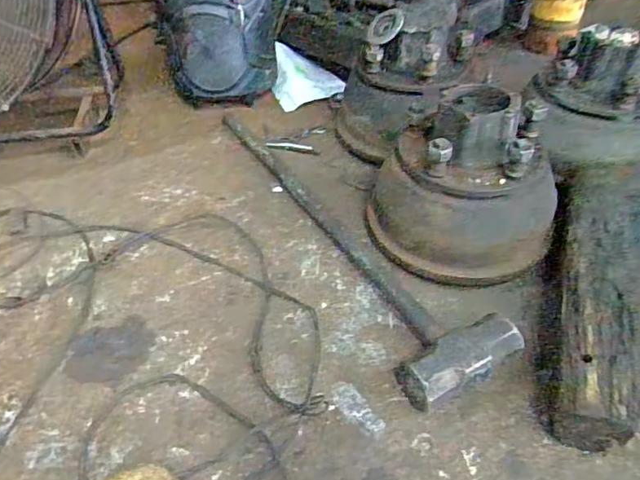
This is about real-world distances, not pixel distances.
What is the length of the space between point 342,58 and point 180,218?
2.167ft

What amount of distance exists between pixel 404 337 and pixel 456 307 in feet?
0.310

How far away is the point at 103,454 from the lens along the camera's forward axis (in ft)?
2.328

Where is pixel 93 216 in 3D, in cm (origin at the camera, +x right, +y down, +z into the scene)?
(-45.4, -4.7, 104.8)

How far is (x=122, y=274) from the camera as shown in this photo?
0.940 meters

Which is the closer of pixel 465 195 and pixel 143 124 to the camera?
pixel 465 195

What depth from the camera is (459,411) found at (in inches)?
28.82

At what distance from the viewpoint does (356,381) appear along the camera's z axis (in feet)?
2.566

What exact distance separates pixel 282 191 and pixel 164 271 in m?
0.298

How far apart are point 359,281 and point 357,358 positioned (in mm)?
157

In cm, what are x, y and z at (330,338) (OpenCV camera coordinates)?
(1.7, 15.8, 83.5)

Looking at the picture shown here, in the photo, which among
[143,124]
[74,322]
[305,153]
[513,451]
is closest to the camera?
[513,451]

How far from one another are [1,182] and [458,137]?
0.977m

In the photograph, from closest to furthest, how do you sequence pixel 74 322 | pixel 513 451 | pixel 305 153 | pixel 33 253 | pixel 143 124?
pixel 513 451 < pixel 74 322 < pixel 33 253 < pixel 305 153 < pixel 143 124

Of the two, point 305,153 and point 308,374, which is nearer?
point 308,374

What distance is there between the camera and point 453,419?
72.8 centimetres

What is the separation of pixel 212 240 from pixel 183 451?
1.308 feet

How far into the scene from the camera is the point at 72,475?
0.681 meters

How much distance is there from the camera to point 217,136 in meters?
1.244

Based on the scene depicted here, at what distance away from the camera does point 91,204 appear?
42.03 inches

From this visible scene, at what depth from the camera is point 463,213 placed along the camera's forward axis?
82.5cm

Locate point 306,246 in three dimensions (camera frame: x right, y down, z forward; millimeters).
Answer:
(-24, 12, 980)

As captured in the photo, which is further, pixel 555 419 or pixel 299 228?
pixel 299 228
